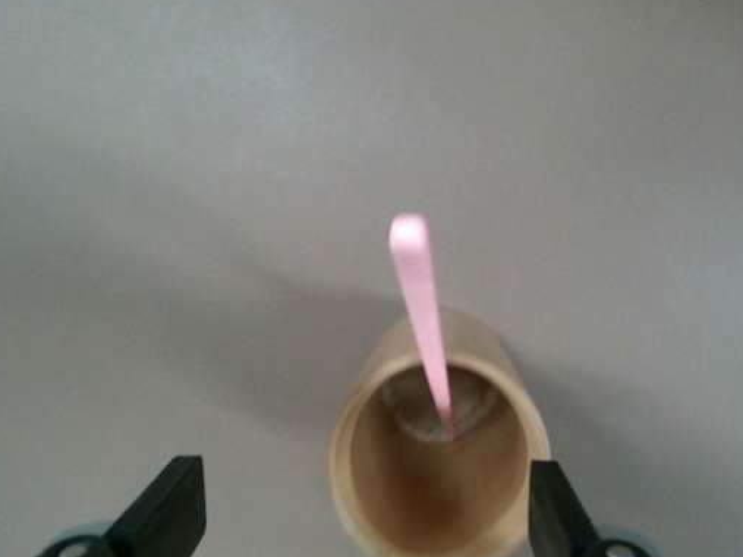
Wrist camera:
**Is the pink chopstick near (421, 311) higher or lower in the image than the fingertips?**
higher

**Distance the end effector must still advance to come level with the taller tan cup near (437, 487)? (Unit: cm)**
9.7 cm

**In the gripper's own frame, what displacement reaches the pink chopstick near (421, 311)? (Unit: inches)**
0.6 in right, 1.5 in up, 2.0 in forward

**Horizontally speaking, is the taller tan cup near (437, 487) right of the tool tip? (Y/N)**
Y

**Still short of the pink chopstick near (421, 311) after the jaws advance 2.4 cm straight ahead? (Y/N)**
Y

